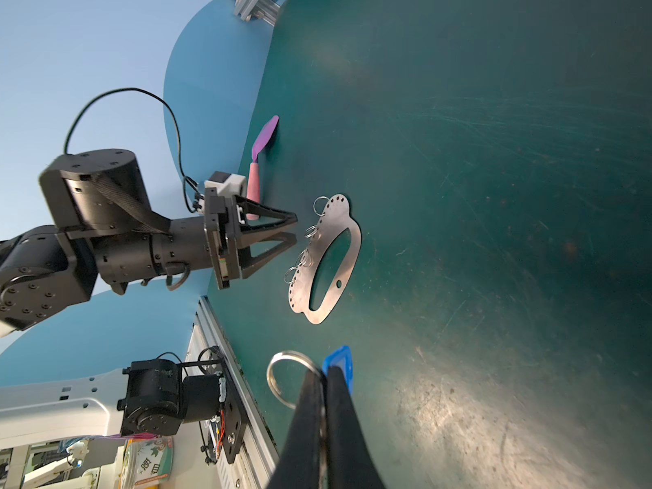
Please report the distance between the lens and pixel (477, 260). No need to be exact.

0.19 meters.

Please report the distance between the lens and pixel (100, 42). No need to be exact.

0.52 meters.

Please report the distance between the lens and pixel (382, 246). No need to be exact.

0.26 meters.

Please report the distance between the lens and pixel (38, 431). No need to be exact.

0.32 meters.

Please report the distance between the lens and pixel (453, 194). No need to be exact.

0.21 meters.

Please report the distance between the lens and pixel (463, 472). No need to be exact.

0.18 meters.

